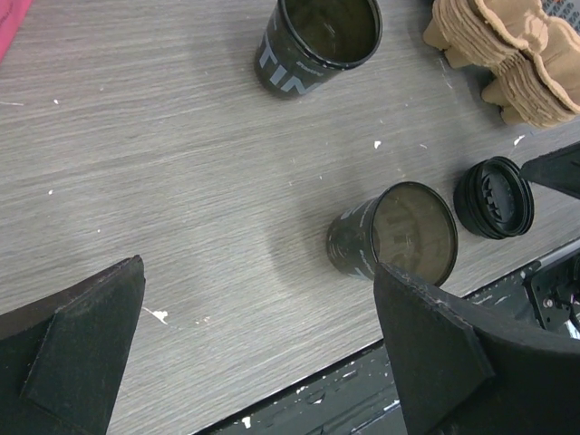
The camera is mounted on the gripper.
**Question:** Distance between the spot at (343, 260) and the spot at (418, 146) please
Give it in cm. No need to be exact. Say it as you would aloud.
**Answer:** Nineteen centimetres.

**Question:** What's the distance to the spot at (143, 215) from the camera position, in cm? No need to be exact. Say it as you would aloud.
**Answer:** Thirty-one centimetres.

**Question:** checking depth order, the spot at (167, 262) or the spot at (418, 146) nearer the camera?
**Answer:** The spot at (167, 262).

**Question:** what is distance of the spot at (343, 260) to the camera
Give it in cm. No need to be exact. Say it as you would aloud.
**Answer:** Thirty-five centimetres.

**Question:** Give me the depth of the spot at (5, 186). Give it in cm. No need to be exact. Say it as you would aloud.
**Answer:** Twenty-seven centimetres.

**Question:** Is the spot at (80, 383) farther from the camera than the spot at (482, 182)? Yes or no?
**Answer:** No.

